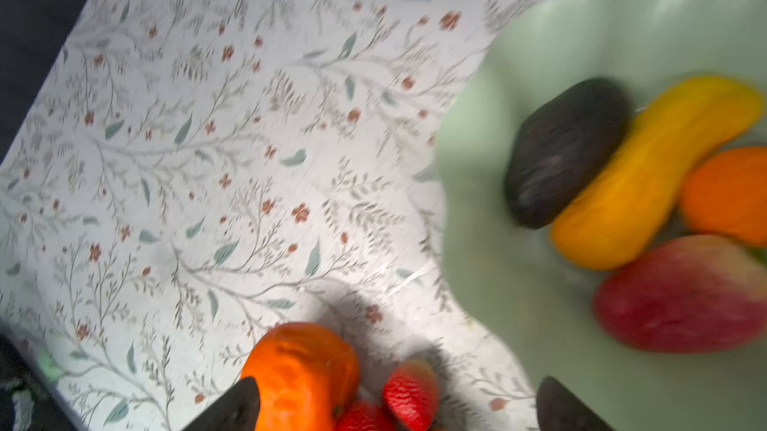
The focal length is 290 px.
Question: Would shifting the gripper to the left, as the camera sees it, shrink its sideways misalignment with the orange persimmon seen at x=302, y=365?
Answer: yes

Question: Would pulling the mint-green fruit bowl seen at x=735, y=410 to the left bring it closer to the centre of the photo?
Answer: yes

